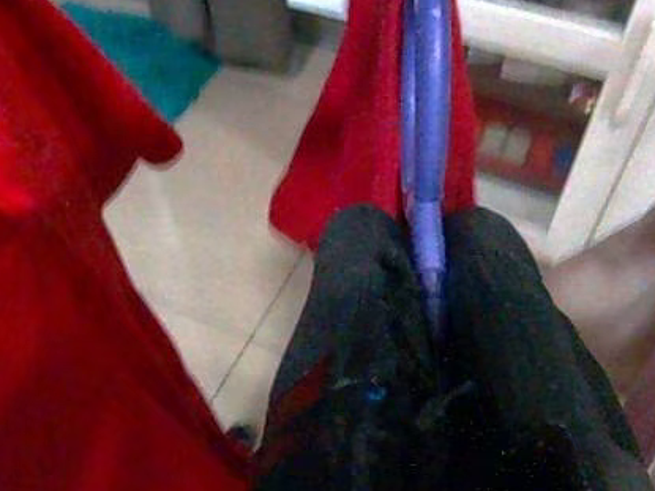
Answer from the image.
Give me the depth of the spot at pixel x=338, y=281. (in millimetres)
Around 73 mm

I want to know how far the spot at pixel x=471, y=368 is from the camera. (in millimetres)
Around 68 mm

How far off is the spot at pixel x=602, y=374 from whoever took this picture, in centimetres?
Around 6.7 cm

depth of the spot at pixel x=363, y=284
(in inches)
Around 2.8 in

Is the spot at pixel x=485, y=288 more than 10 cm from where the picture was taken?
No

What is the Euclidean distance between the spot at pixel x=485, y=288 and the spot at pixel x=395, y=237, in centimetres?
Around 1.4 cm

